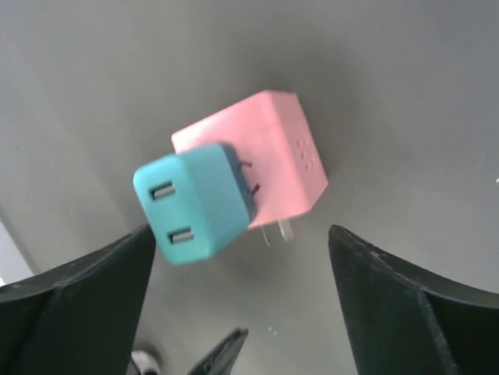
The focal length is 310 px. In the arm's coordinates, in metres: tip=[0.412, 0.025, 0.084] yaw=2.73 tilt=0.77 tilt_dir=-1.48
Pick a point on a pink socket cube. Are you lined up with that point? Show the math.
Pink socket cube: pixel (266, 126)
Spot straight below the gripper: (241, 231)
Offset right in the picture ≈ 0.010 m
Offset up in the picture ≈ 0.049 m
Picture right, in the arm's axes = (cos(yaw), sin(yaw)) = (cos(2.73), sin(2.73)) = (-0.916, 0.400)
Picture up, in the arm's axes = (-sin(yaw), cos(yaw)) = (-0.400, -0.916)
Move = offset right · picture right + offset up · picture up = 0.010 · (-0.916, 0.400) + 0.049 · (-0.400, -0.916) = (-0.029, -0.041) m
Target = tip + move = (0.412, 0.025) + (-0.029, -0.041) = (0.383, -0.016) m
Distance to move = √((-0.029)² + (-0.041)²) = 0.050 m
Lined up (within 0.02 m)? 0.050 ≥ 0.02, so no
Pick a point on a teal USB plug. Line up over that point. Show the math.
Teal USB plug: pixel (192, 193)
Spot straight below the gripper: (241, 231)
Offset right in the picture ≈ -0.001 m
Offset up in the picture ≈ 0.027 m
Picture right, in the arm's axes = (cos(yaw), sin(yaw)) = (cos(2.73), sin(2.73)) = (-0.916, 0.400)
Picture up, in the arm's axes = (-sin(yaw), cos(yaw)) = (-0.400, -0.916)
Move = offset right · picture right + offset up · picture up = -0.001 · (-0.916, 0.400) + 0.027 · (-0.400, -0.916) = (-0.010, -0.025) m
Target = tip + move = (0.412, 0.025) + (-0.010, -0.025) = (0.402, 0.000) m
Distance to move = √((-0.010)² + (-0.025)²) = 0.027 m
Lined up before the move (within 0.02 m)? 0.027 ≥ 0.02, so no
